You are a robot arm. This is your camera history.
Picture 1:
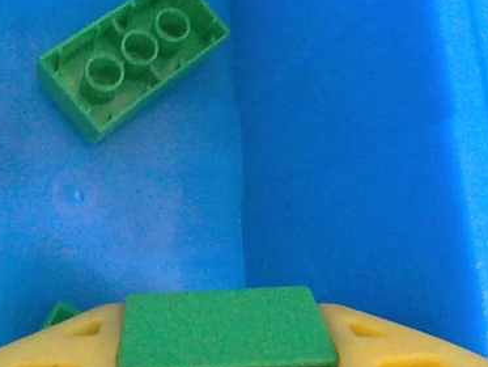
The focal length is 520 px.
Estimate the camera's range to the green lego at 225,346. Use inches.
2.9 in
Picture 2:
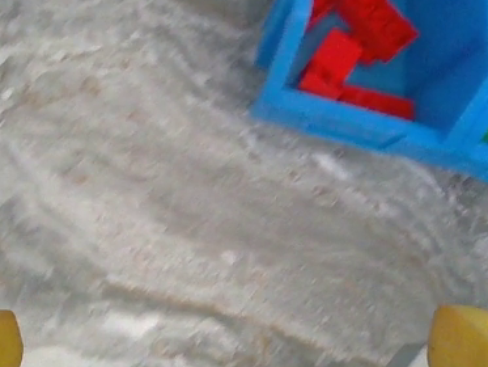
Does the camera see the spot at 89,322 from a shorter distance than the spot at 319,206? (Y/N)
Y
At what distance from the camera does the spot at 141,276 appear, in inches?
14.1 in
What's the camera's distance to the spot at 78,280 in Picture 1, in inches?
6.9 in
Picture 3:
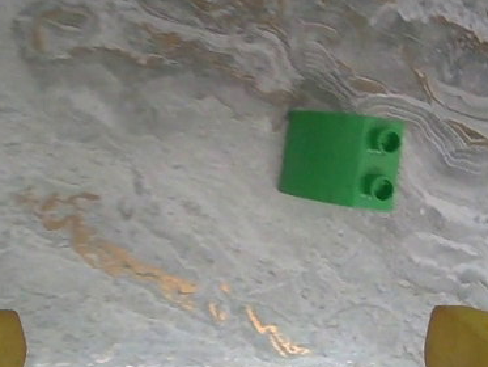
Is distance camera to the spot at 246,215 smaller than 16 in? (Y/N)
Y
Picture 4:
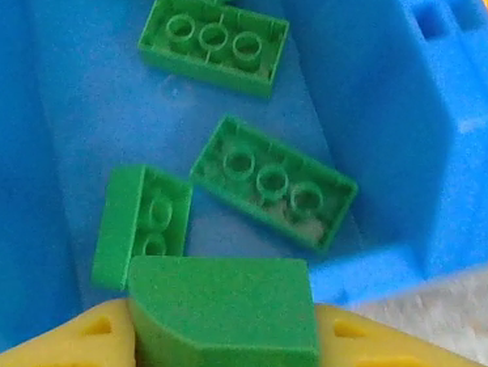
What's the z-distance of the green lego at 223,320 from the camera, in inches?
2.8 in
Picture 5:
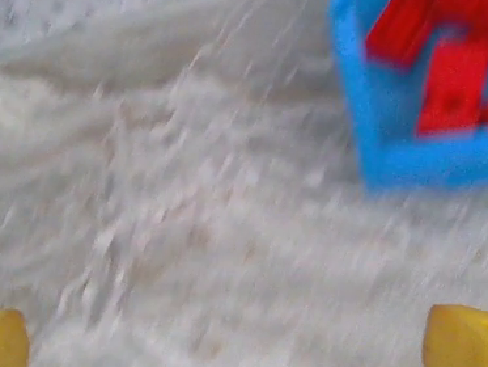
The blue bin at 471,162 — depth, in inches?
10.4 in
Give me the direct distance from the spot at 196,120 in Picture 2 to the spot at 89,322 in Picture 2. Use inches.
6.6 in
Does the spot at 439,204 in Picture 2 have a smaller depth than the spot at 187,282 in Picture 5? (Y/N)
N
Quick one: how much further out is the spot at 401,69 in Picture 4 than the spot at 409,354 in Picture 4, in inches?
3.0 in
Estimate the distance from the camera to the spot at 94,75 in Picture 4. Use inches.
9.8 in
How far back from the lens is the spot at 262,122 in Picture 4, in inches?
9.6 in
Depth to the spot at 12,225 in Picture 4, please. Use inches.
6.6 in
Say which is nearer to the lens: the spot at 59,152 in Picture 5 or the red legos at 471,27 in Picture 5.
the red legos at 471,27 in Picture 5
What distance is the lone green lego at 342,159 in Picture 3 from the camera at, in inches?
7.0 in
